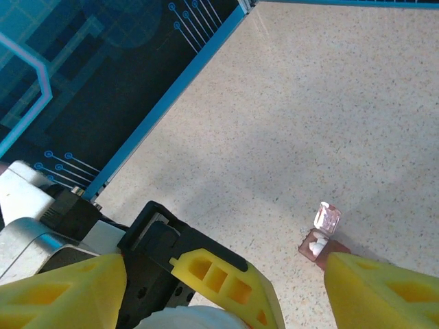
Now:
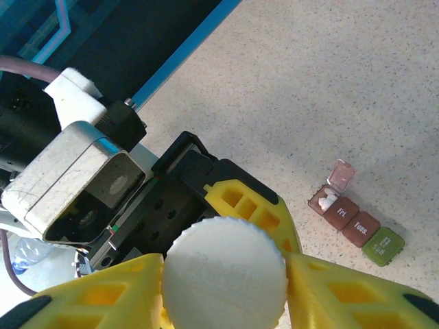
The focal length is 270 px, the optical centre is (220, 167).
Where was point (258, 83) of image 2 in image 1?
[238, 129]
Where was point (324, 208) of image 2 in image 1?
[315, 253]
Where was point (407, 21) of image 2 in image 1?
[368, 63]
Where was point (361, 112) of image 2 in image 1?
[339, 150]
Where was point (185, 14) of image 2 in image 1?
[163, 69]
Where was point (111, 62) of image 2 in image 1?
[94, 121]
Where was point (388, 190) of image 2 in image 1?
[377, 228]
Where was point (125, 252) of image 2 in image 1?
moved
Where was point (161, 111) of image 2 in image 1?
[146, 163]
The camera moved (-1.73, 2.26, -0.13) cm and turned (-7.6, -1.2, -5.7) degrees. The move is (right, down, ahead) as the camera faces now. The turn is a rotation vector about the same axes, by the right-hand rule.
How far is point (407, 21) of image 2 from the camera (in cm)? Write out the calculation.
Same point in image 1: (368, 63)
Lens distortion: small
With the camera's turn undone = (368, 63) rotated by (7.6, 1.2, 5.7) degrees = (397, 35)
Disparity in y = 35 - 21 = 14 px
Pixels from centre = 35 - 167 = -132 px
Depth = (focal length * move down - pixels from centre * move ahead) / disparity = (270 * 2.26 - (-132) * (-0.13)) / 14 = (610.2 - 17.16) / 14 = 593.04 / 14 = 42.4 cm
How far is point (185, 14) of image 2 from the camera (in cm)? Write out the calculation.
Same point in image 1: (163, 69)
Lens distortion: small
With the camera's turn undone = (163, 69) rotated by (7.6, 1.2, 5.7) degrees = (178, 21)
Disparity in x = 178 - 185 = -7 px, too small to triangulate
Depth ~ 67.9 cm
